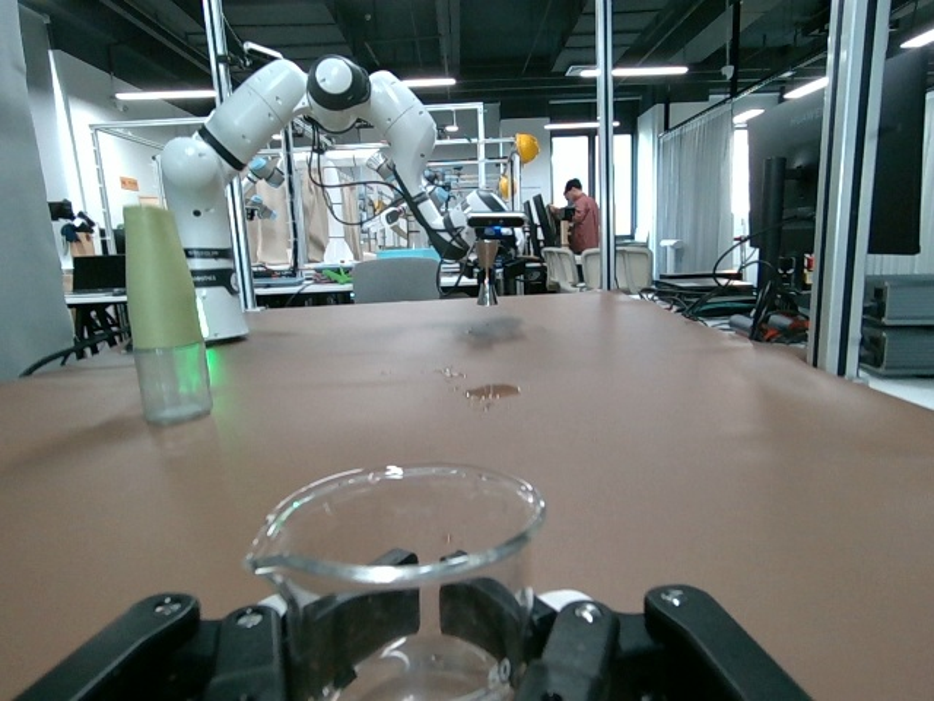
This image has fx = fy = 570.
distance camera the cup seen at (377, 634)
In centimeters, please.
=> about 10.4 centimeters
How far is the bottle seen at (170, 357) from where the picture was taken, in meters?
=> about 0.611 meters
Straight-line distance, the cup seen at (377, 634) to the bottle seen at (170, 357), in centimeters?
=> about 59.6 centimeters
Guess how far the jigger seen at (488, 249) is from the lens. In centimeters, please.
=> about 96.3 centimeters
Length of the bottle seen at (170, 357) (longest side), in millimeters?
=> about 232 millimeters
